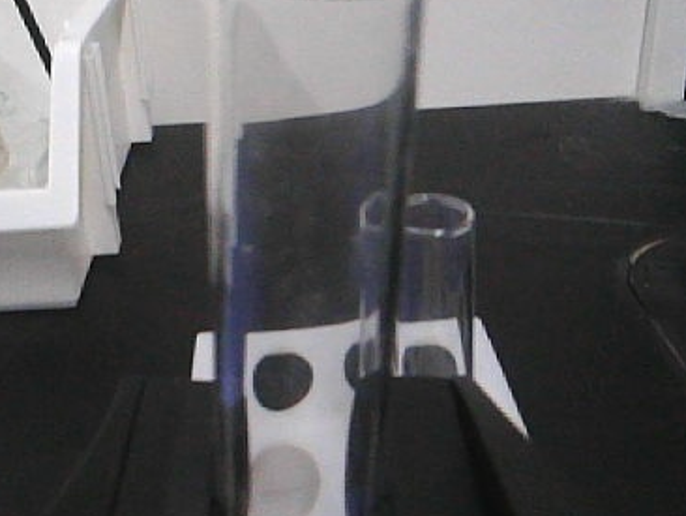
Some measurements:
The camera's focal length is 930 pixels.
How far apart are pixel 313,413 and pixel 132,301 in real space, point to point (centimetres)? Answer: about 33.3 cm
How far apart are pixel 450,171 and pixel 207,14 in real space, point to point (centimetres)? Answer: about 18.2 cm
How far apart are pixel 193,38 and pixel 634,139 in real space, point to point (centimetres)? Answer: about 27.4 cm
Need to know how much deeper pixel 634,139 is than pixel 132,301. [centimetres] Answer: about 13.7 cm
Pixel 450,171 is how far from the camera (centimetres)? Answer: about 52.8 cm
